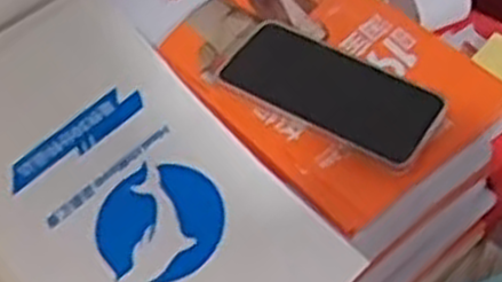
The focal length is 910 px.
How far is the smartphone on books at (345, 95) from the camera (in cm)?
64.5
